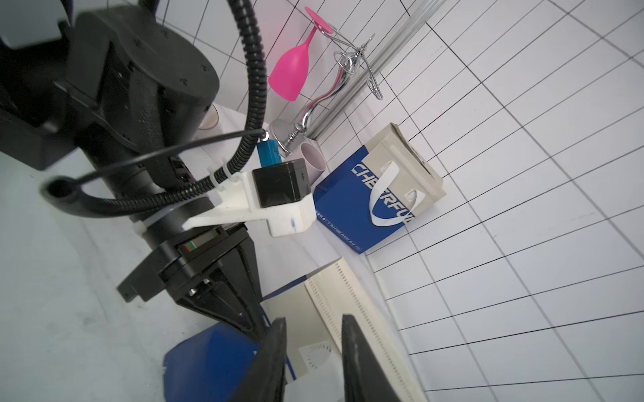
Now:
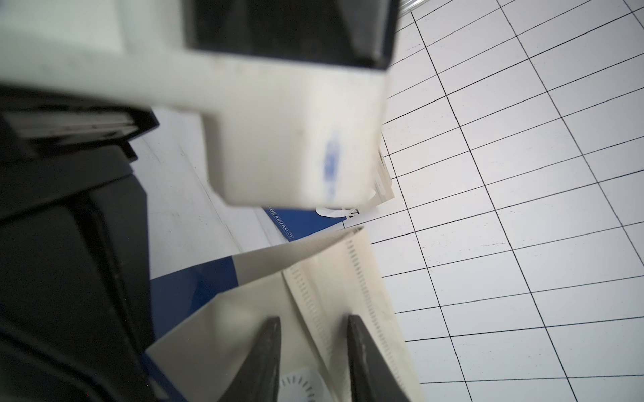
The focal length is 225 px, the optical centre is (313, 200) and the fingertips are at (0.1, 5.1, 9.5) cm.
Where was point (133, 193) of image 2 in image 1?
[250, 242]
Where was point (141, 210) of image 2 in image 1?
[253, 248]
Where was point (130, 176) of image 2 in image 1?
[248, 236]
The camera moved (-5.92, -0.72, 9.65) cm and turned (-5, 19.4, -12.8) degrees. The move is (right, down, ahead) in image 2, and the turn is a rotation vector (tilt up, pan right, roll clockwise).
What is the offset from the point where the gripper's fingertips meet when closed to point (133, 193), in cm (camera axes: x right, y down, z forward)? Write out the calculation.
Match in image 1: (250, 242)
Lens distortion: small, but non-square pixels can throw off triangulation
Depth by eye ≈ 7.6 cm
Right of the camera = (x - centre x) · depth / focal length = (133 - 313) · 7.6 / 225 = -6.1 cm
Down from the camera = (y - centre y) · depth / focal length = (193 - 200) · 7.6 / 225 = -0.2 cm
Offset = (right, down, depth) - fingertips = (-6.1, -0.2, 7.6) - (0.1, 5.1, 9.5) = (-6.2, -5.3, -1.9) cm
Between the fingers? no
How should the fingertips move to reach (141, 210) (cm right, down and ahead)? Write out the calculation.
Match in image 1: (253, 248)
Lens distortion: small, but non-square pixels can throw off triangulation
Depth by eye ≈ 7.9 cm
Right of the camera = (x - centre x) · depth / focal length = (141 - 313) · 7.9 / 225 = -6.0 cm
Down from the camera = (y - centre y) · depth / focal length = (210 - 200) · 7.9 / 225 = 0.4 cm
Offset = (right, down, depth) - fingertips = (-6.0, 0.4, 7.9) - (0.1, 5.1, 9.5) = (-6.1, -4.7, -1.6) cm
Between the fingers? no
